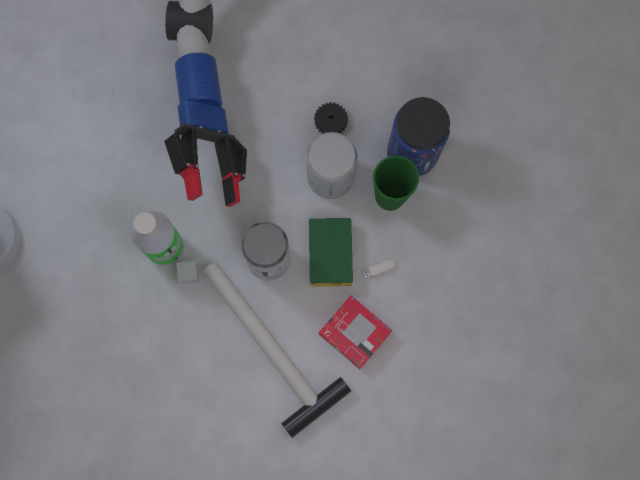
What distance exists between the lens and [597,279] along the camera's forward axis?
1363mm

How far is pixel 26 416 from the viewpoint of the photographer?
131.8 centimetres

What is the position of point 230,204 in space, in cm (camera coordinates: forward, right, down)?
(130.6, -13.1, -5.2)

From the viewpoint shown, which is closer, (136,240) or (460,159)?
(136,240)

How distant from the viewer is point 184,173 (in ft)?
4.14

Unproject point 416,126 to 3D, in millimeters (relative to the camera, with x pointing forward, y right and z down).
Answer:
(1259, 136, -160)

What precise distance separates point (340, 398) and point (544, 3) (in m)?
0.72

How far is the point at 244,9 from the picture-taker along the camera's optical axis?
4.760 ft

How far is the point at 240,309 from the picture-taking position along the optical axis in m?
1.33

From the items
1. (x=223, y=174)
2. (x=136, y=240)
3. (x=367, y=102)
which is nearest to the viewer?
(x=136, y=240)

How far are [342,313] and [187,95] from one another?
0.39 meters

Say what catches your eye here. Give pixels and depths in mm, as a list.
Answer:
- jar (420,133): 1256 mm
- gear (331,113): 1400 mm

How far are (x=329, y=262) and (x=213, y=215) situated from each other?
19.9cm

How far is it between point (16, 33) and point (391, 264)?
707 mm

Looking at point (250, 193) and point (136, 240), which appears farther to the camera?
point (250, 193)

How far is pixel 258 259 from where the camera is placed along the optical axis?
124.3 centimetres

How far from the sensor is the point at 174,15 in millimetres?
1342

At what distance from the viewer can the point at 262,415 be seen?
1320 mm
